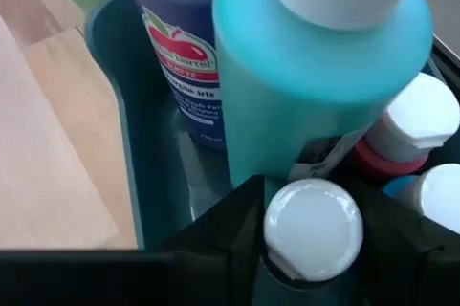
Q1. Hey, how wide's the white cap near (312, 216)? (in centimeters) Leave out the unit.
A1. 2.6

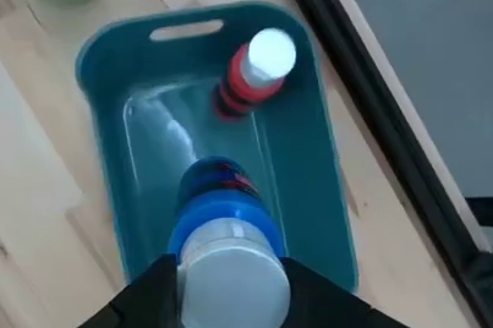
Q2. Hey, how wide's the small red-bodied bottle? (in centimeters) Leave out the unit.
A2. 3.2

